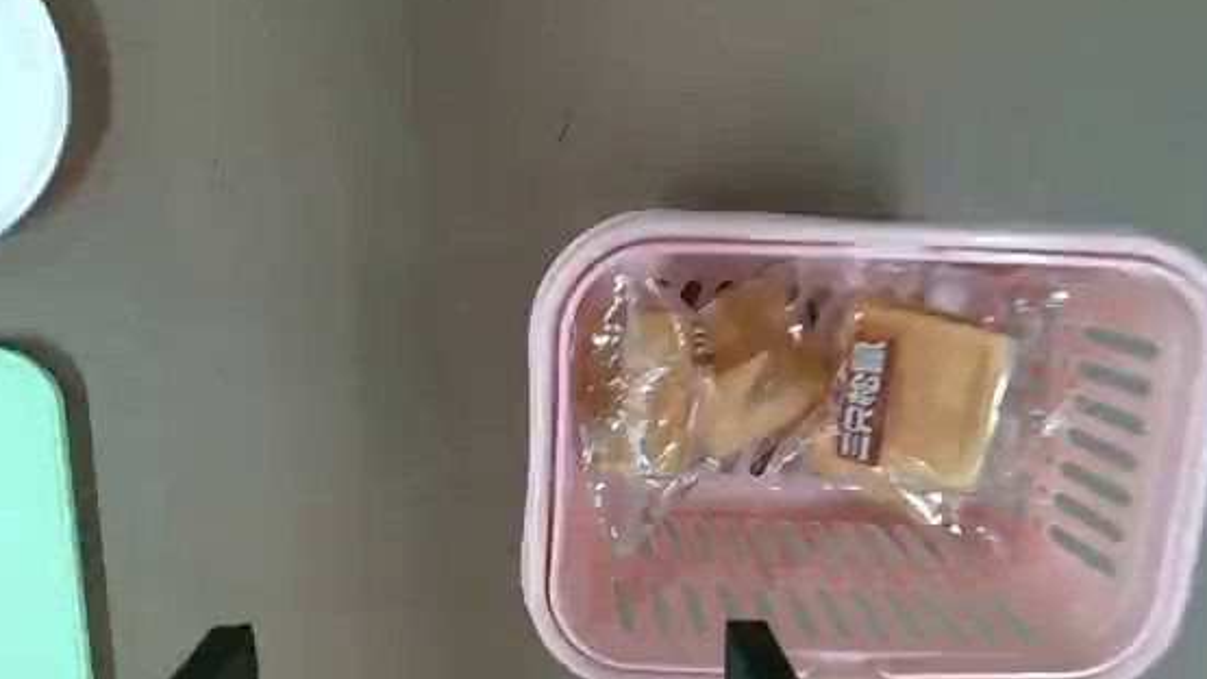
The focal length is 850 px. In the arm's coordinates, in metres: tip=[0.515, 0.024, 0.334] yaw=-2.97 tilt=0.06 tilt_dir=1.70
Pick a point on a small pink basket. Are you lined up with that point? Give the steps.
Small pink basket: at (1055, 610)
Where the gripper would land: (525, 394)
Offset right in the image: about 0.246 m
Offset up in the image: about -0.115 m
Image right, in the arm's axes = (cos(yaw), sin(yaw)) = (cos(-2.97), sin(-2.97)) = (-0.985, -0.171)
Image up, in the arm's axes = (-sin(yaw), cos(yaw)) = (0.171, -0.985)
Move = offset right * image right + offset up * image up = 0.246 * (-0.985, -0.171) + (-0.115) * (0.171, -0.985) = (-0.262, 0.071) m
New position = tip + move = (0.515, 0.024) + (-0.262, 0.071) = (0.253, 0.095) m
Distance to move = sqrt((-0.262)^2 + 0.071^2) = 0.271 m
Lined up (within 0.02 m)? 0.271 >= 0.02, so no
